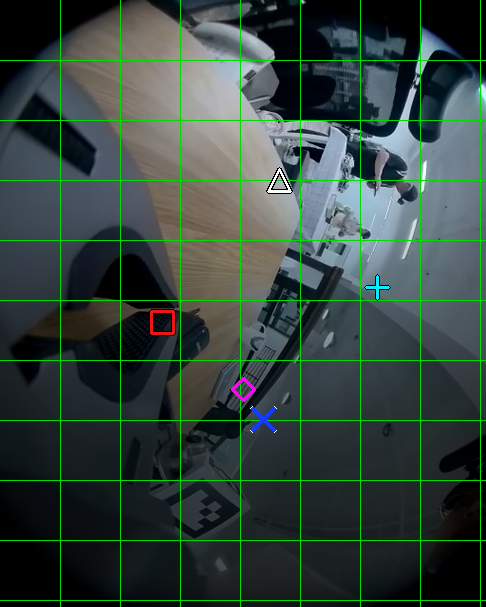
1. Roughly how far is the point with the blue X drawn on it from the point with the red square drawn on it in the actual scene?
6.91 meters
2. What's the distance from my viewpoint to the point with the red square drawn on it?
0.07 meters
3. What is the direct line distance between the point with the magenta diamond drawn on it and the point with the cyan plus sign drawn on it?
6.38 meters
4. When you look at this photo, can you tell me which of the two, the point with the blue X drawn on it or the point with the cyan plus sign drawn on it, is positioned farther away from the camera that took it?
The point with the blue X drawn on it
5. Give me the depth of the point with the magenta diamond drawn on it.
5.80 meters
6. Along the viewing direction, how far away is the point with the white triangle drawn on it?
0.25 meters
